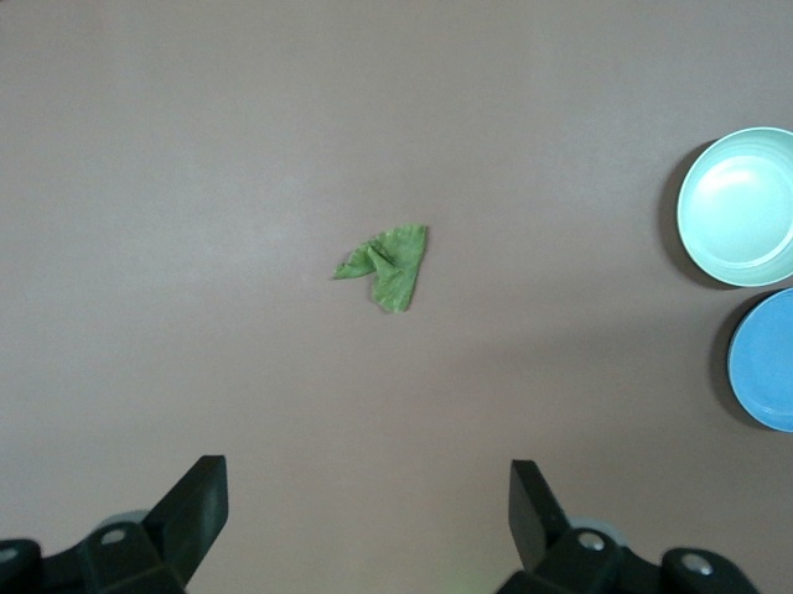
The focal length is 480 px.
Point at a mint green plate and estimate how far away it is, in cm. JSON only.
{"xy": [736, 192], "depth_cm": 61.7}
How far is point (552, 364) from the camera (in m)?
0.648
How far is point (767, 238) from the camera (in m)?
0.622
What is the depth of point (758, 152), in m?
0.611
